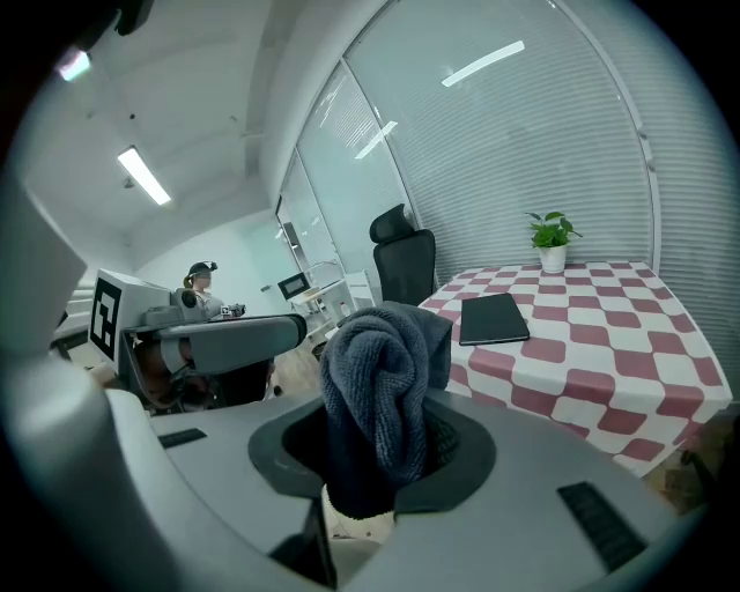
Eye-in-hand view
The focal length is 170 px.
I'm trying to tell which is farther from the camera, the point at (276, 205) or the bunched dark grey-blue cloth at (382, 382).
point at (276, 205)

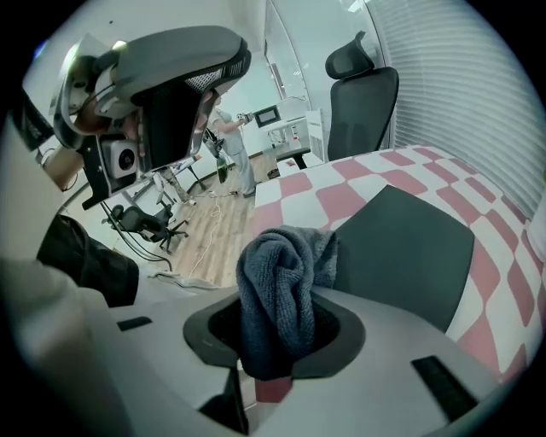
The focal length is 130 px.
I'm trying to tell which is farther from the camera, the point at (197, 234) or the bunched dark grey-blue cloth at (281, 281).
point at (197, 234)

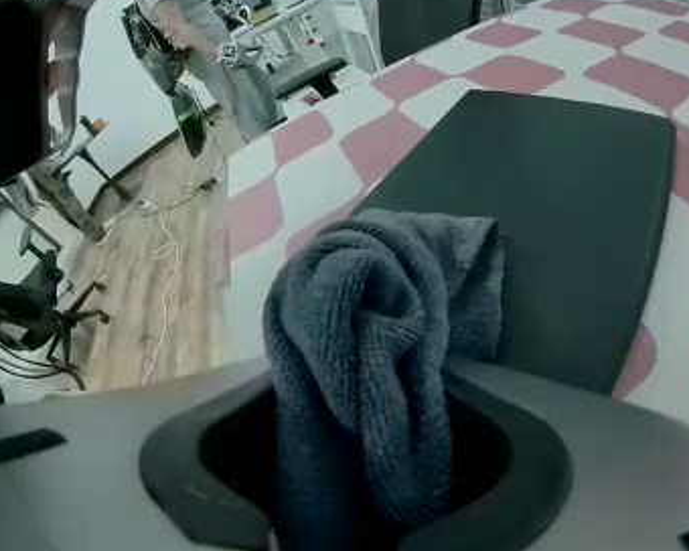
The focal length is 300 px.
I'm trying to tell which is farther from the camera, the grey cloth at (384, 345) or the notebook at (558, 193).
notebook

